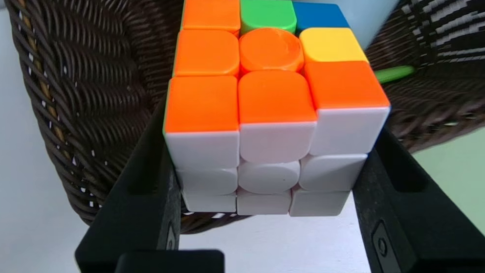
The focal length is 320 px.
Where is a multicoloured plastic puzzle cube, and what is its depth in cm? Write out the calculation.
Position in the image: (278, 105)
Endpoints: (167, 100), (387, 115)
Size in pixels = √((387 − 167)² + (115 − 100)²) = 221 px
Real size ≈ 5.5 cm
Distance = focal length × real size ÷ size in pixels = 320 × 5.5 ÷ 221 = 8.0 cm
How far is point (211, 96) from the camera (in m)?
0.082
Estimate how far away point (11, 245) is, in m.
0.234
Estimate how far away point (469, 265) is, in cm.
6.2
